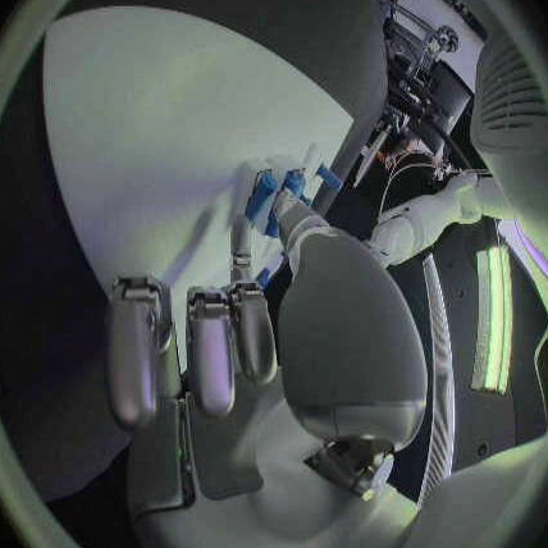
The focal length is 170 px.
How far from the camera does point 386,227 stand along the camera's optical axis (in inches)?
14.20

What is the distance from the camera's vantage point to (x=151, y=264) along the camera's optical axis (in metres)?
0.096

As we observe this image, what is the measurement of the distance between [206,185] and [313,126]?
0.447 ft

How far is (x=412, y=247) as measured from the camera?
350mm

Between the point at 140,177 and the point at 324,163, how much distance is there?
0.285 meters

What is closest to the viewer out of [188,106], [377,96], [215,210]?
[188,106]

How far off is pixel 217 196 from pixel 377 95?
1.496ft

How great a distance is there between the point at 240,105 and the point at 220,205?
0.061m

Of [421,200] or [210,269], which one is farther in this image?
[421,200]

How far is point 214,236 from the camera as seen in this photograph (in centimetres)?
14.3

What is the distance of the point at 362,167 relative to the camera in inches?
57.00

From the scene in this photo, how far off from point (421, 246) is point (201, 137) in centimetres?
49.9

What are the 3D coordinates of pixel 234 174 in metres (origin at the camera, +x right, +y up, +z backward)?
(-0.029, 0.059, -0.118)

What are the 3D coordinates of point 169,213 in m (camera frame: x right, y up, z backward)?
(-0.061, 0.028, -0.088)

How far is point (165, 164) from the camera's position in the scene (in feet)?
0.222

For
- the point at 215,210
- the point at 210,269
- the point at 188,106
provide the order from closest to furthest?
the point at 188,106 → the point at 215,210 → the point at 210,269

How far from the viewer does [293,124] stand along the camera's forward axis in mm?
134

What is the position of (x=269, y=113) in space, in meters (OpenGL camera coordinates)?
(-0.003, 0.092, -0.102)

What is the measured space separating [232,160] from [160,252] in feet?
0.227

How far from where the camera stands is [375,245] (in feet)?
1.199

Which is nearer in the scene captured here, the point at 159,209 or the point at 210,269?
the point at 159,209

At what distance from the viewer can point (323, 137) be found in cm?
20.1
